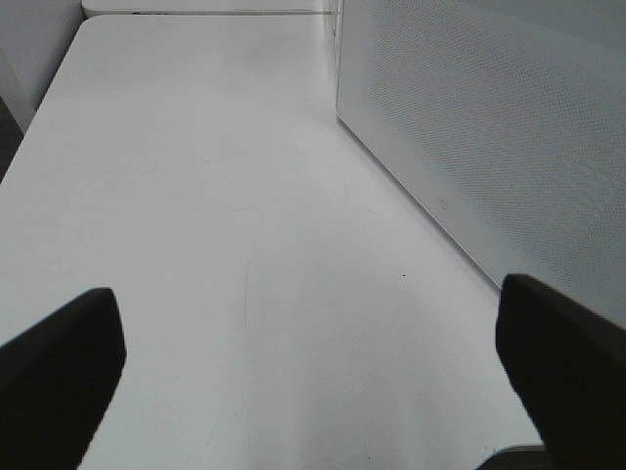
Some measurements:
Could you tell me how far apart the surface at (151, 453) and the surface at (180, 451) really are? [cm] Just the number.
2.0
Need depth of the surface at (180, 451) from the camera. [cm] Just the number.
33.5
Camera distance of the surface at (151, 453)? [cm] Just the number.
33.5
Which is farther out, the surface at (532, 216) or the surface at (299, 92)?
surface at (299, 92)
